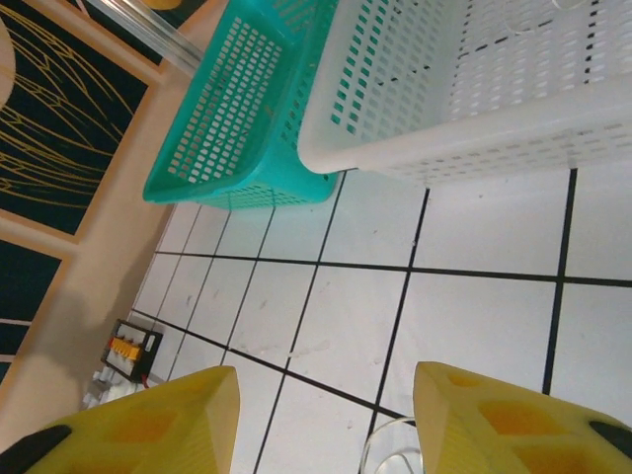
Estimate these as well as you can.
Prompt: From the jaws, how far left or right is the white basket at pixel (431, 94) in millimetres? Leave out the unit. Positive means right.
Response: +92

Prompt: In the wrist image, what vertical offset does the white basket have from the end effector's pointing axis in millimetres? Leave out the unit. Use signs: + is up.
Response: +38

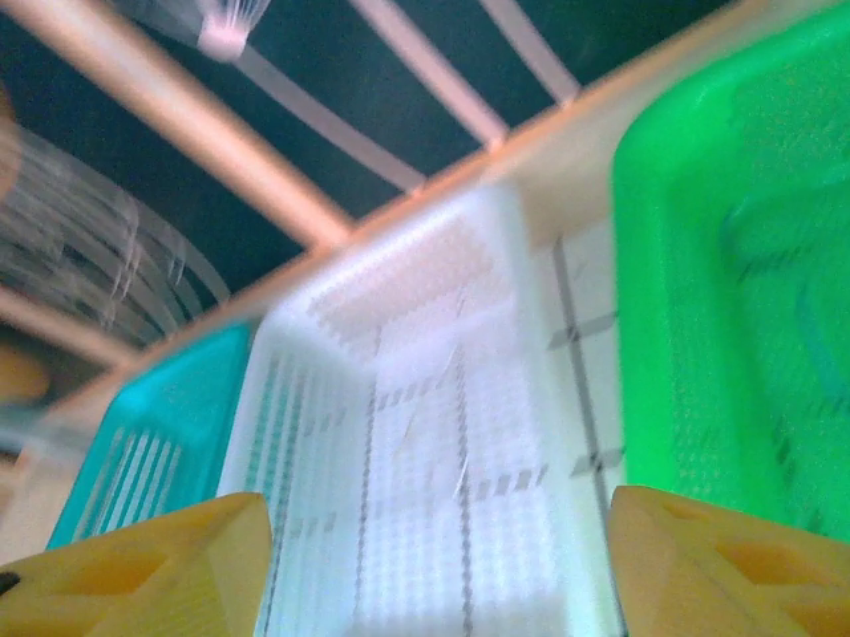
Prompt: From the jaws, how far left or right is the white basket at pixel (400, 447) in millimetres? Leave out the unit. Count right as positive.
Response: -23

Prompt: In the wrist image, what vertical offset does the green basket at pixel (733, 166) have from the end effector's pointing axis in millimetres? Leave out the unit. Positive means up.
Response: +15

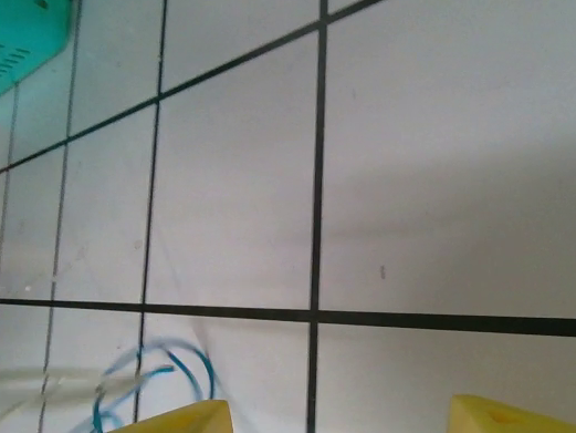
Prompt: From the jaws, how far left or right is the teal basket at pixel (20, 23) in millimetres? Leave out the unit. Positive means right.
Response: -184

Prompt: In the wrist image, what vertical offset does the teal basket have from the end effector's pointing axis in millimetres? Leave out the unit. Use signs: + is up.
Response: +83

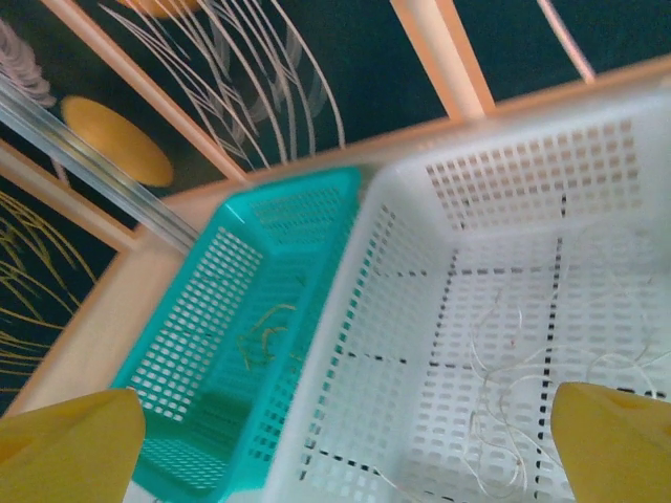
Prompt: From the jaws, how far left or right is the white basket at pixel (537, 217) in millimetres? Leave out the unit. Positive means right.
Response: +185

